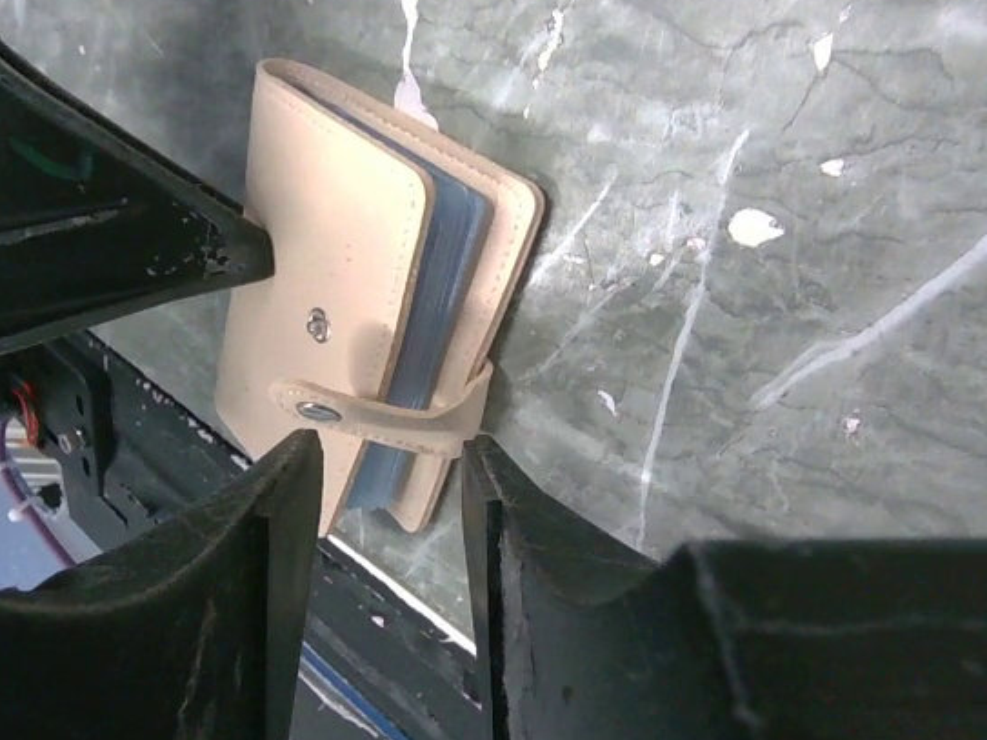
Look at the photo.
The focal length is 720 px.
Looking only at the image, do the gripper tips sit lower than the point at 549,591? No.
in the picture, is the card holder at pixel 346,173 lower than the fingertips No.
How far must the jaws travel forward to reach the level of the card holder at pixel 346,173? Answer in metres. Approximately 0.049 m.
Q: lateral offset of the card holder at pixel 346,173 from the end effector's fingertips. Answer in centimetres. 1.3 cm to the left or so.
